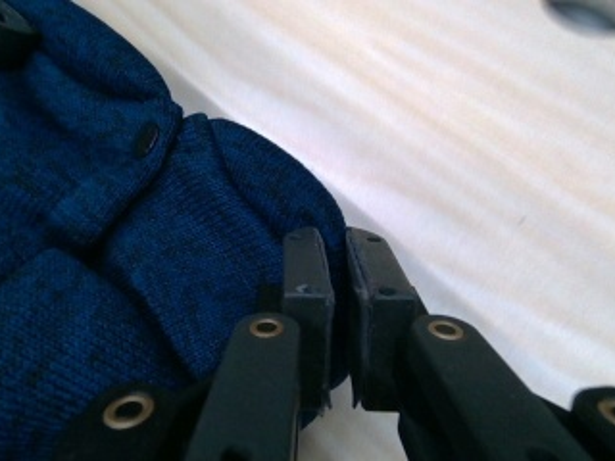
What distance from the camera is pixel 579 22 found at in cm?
20.7

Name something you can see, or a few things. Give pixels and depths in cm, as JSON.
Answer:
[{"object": "garment", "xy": [56, 289], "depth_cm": 8.9}, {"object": "dark button", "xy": [145, 141], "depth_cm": 11.4}]

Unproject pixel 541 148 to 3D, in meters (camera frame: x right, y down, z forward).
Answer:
(0.096, -0.034, 0.175)

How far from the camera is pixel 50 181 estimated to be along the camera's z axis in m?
0.109

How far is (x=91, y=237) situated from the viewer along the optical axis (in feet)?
0.332

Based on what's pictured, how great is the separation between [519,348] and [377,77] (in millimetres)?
126

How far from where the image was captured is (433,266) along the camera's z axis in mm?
155

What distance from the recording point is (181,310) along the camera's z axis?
0.311 feet

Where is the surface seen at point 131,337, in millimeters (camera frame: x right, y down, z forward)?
(-38, 23, 88)

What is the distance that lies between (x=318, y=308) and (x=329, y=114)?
12.9cm

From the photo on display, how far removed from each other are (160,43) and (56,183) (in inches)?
4.86

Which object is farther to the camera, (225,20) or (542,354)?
(225,20)

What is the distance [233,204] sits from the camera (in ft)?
0.331

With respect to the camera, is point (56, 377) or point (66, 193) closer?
point (56, 377)

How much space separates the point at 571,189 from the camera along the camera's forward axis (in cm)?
16.8

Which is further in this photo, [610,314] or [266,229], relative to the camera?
[610,314]

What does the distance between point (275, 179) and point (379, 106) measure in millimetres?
102

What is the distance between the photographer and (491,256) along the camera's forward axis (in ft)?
0.513
